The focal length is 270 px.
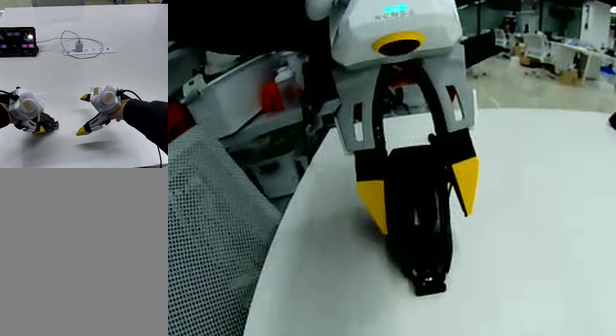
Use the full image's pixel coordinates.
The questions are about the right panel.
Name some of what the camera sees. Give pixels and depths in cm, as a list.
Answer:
- tape measure (422, 235): 18.5 cm

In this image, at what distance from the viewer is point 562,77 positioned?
3.429 metres

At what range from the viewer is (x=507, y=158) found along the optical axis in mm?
326

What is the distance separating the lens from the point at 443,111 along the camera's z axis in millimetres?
186

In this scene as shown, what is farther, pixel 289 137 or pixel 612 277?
pixel 289 137

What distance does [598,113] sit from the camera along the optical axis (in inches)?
17.65

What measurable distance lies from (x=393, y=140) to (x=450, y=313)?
1.089 feet

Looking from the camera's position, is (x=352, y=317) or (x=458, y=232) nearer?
(x=352, y=317)

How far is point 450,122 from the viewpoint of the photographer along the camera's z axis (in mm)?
187

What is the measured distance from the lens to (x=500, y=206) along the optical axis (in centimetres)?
25.0

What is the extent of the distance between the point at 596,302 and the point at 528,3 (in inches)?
238.22

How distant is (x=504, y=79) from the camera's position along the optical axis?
3434 millimetres

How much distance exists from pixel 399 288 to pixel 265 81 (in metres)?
1.255

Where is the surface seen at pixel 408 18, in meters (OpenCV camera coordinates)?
(0.004, -0.074, 0.121)

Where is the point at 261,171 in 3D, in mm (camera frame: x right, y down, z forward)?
(-743, -13, 1413)

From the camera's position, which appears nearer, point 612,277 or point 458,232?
point 612,277

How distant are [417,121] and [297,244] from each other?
1.144 feet

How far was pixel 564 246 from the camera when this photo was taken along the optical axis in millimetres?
191
